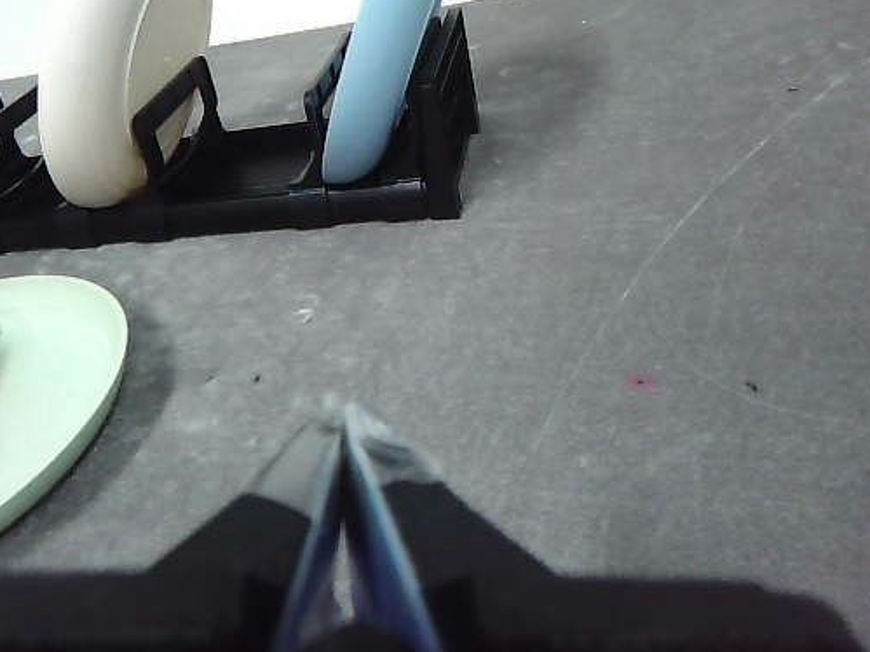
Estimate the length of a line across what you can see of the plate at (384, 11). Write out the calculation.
Actual size ≈ 3.0 cm
Endpoints: (362, 4), (425, 26)
Size in pixels = √((425 − 362)² + (26 − 4)²) = 67 px
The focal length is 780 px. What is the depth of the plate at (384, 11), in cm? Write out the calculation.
Depth = focal length × actual size / size in pixels = 780 × 3.0 / 67 = 34.9 cm
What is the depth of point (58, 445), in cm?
33.4
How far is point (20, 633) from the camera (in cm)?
5.3
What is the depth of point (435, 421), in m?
0.301
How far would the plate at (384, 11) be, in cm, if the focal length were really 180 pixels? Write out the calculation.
Depth = focal length × actual size / size in pixels = 180 × 3.0 / 67 = 8.1 cm
